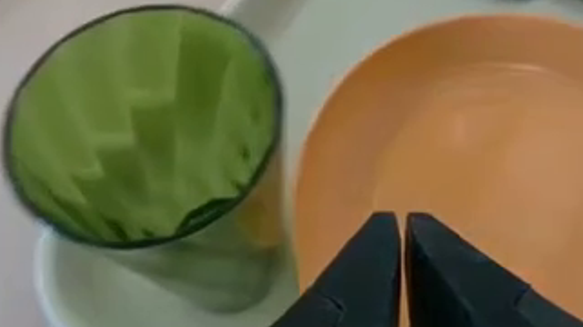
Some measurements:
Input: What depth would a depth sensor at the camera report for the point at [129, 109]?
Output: About 25.0 centimetres.
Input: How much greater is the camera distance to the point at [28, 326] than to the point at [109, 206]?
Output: About 8.2 centimetres.
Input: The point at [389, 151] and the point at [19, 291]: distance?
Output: About 22.2 centimetres.
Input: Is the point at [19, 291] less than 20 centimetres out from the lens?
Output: No.
